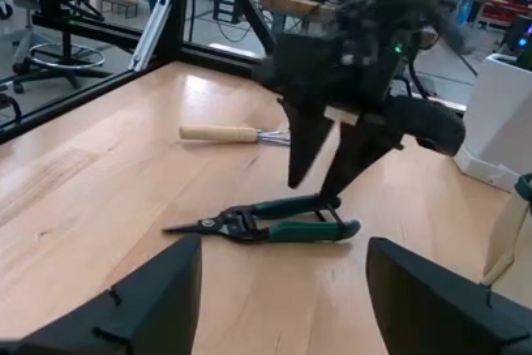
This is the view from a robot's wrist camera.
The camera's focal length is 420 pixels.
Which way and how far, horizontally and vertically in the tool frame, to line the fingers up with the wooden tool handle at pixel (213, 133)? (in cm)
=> Shift 5.2 cm to the left and 6.1 cm down.
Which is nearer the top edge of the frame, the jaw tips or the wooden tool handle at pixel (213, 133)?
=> The wooden tool handle at pixel (213, 133) is closer to the top edge than the jaw tips.
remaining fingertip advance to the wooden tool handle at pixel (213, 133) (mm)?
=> Looks like 374 mm.
